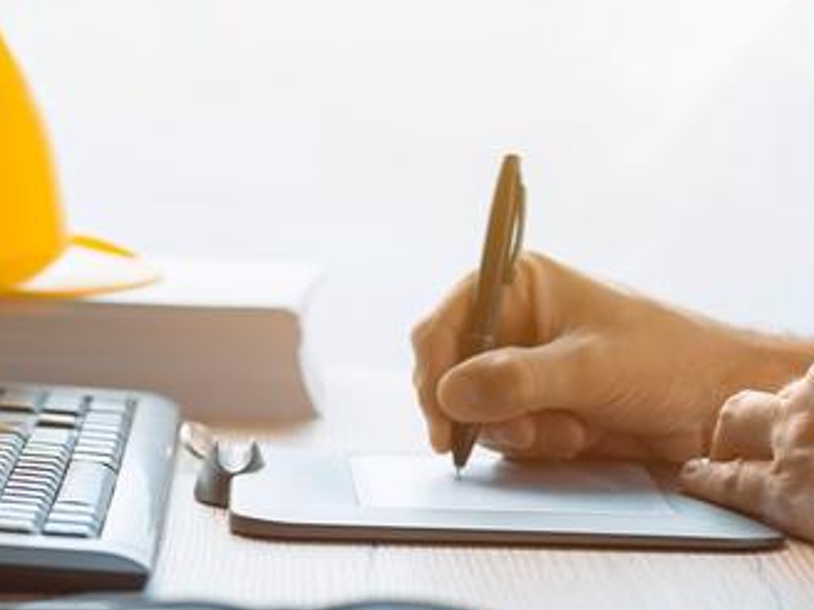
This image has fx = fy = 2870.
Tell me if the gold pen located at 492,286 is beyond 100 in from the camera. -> No.
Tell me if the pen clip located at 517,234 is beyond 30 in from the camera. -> Yes.
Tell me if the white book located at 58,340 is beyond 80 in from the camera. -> No.
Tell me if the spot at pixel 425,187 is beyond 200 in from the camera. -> No.
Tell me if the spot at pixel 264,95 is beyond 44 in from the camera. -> Yes.
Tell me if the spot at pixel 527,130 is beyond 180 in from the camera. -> No.
